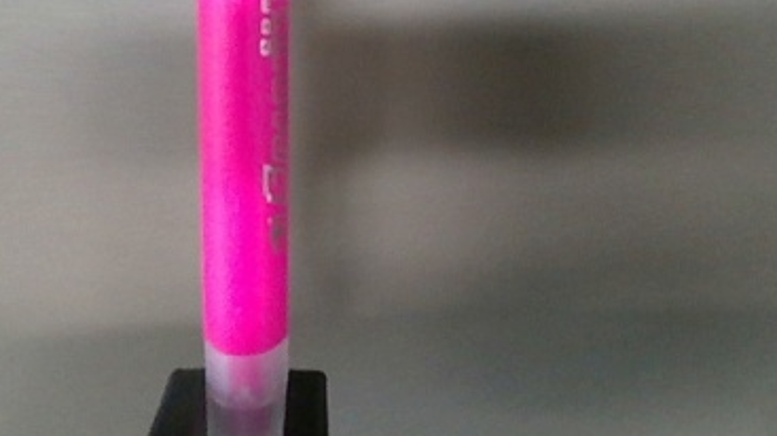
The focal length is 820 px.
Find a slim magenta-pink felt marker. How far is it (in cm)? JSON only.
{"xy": [244, 81], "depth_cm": 13.0}
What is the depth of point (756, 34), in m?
0.166
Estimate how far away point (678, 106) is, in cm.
17.1
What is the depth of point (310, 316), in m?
0.194
